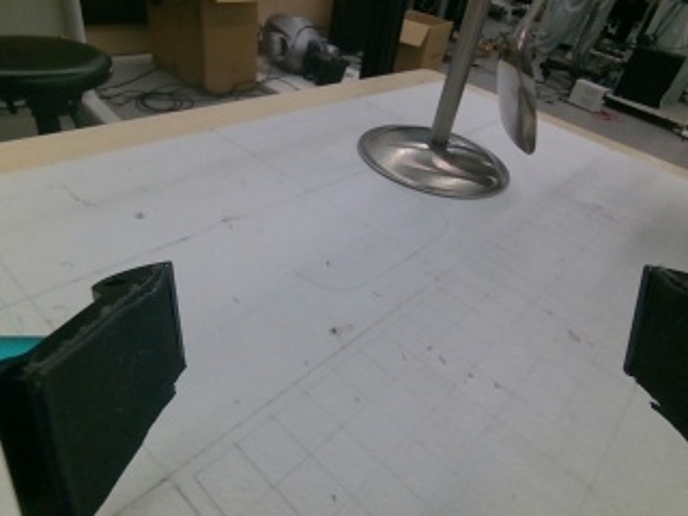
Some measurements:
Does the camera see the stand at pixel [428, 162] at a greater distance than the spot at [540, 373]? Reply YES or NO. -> YES
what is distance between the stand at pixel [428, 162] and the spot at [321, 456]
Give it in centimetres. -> 30.6
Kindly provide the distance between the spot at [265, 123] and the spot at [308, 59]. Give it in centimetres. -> 221.0
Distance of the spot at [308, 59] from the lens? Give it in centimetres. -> 246.8
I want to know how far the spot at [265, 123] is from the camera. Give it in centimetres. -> 46.1
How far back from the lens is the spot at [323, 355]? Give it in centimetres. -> 23.9
